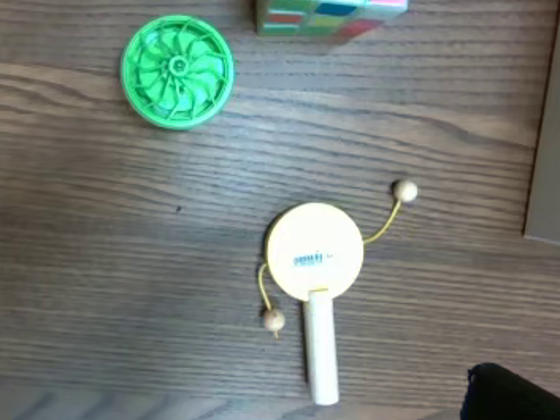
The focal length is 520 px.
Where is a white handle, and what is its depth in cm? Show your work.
Position in the image: (321, 352)
Endpoints: (316, 292), (325, 404)
Size in the image = sqrt((325 - 316)^2 + (404 - 292)^2) = 112 px
Real size: about 5.8 cm
Depth = focal length * real size / size in the image = 520 * 5.8 / 112 = 26.9 cm
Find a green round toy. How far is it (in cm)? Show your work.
Position in the image: (176, 56)
Endpoints: (159, 126), (195, 17)
Size in the image = sqrt((195 - 159)^2 + (126 - 17)^2) = 115 px
Real size: about 5.1 cm
Depth = focal length * real size / size in the image = 520 * 5.1 / 115 = 23.1 cm
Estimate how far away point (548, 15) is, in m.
0.274
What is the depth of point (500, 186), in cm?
27.9
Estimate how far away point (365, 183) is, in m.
0.271
